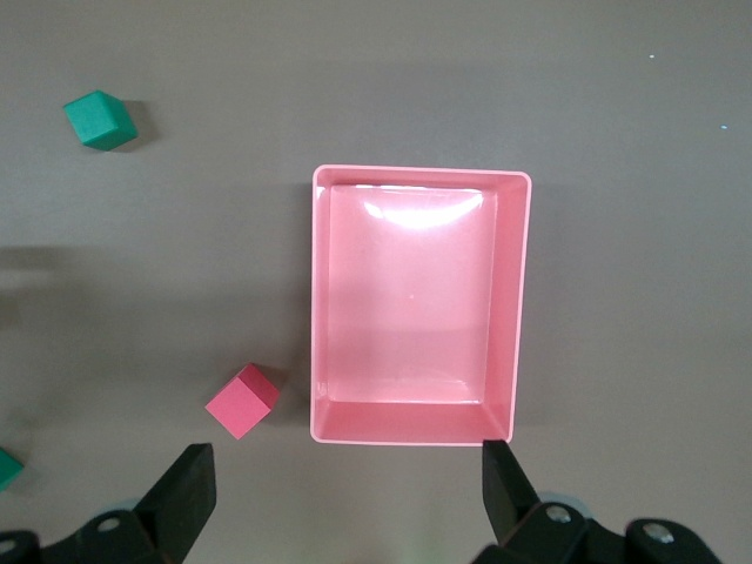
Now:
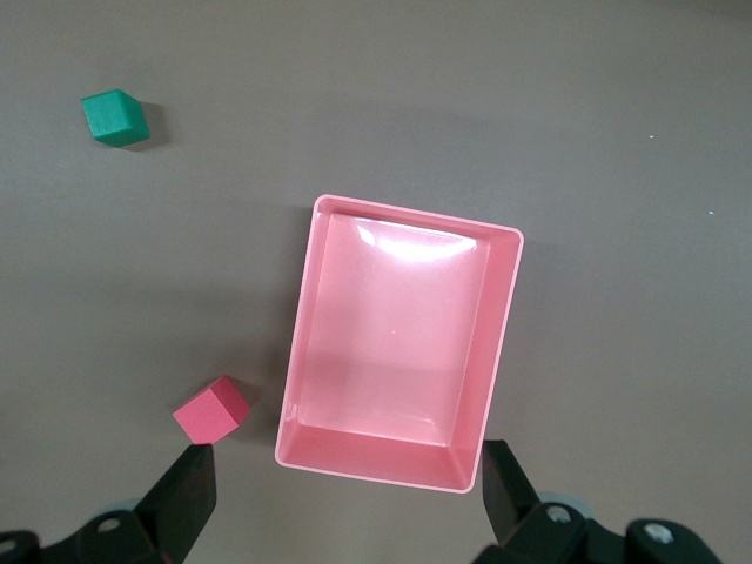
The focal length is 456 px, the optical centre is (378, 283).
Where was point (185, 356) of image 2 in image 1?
[208, 350]
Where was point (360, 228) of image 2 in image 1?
[362, 197]
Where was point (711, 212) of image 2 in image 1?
[724, 126]
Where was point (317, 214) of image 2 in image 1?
[317, 188]
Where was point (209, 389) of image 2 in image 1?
[237, 378]
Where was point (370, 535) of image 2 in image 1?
[416, 499]
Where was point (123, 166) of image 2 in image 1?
[117, 169]
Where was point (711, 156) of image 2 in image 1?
[719, 67]
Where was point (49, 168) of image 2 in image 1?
[45, 182]
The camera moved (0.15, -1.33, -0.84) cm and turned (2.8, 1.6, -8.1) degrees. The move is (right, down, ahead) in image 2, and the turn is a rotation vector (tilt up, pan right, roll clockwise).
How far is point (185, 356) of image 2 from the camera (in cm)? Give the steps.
Same point in image 1: (208, 350)
Lens distortion: small
With the camera's turn undone = (208, 350) rotated by (-2.8, -1.6, 8.1) degrees = (183, 348)
Disparity in y = 348 - 356 = -8 px, too small to triangulate
Estimated depth ~ 62.1 cm
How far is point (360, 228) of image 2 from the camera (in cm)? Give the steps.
Same point in image 1: (362, 197)
Lens distortion: small
With the camera's turn undone = (362, 197) rotated by (-2.8, -1.6, 8.1) degrees = (360, 217)
Disparity in y = 217 - 228 = -11 px
Pixels from centre = 217 - 283 = -66 px
Depth = (focal length * move down - pixels from centre * move ahead) / disparity = (456 * (-1.33) - (-66) * (-0.84)) / (-11) = (-606.48 - 55.44) / (-11) = -661.92 / (-11) = 60.2 cm
